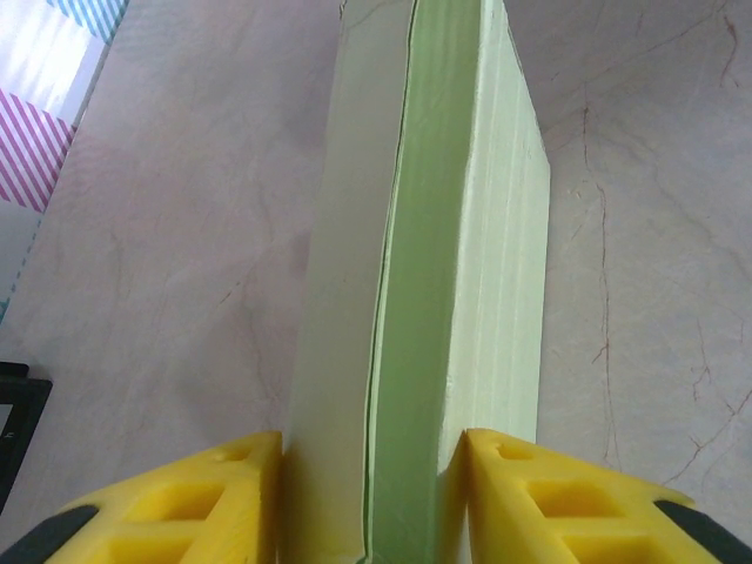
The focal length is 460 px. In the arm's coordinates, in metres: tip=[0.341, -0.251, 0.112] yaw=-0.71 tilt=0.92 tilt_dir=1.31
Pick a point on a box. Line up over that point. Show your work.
Box: pixel (423, 294)
Where the gripper would land: (373, 458)
Error right in the image ≈ 0.020 m
Error up in the image ≈ 0.026 m
Image right, in the arm's axes = (cos(yaw), sin(yaw)) = (cos(-0.71), sin(-0.71)) = (0.758, -0.652)
Image up, in the arm's axes = (-sin(yaw), cos(yaw)) = (0.652, 0.758)
Move = error right * image right + error up * image up = 0.020 * (0.758, -0.652) + 0.026 * (0.652, 0.758) = (0.032, 0.007) m
New position = tip + move = (0.341, -0.251) + (0.032, 0.007) = (0.373, -0.244) m
Distance to move = sqrt(0.032^2 + 0.007^2) = 0.033 m
Lined up before moving (within 0.02 m)? 0.033 >= 0.02, so no
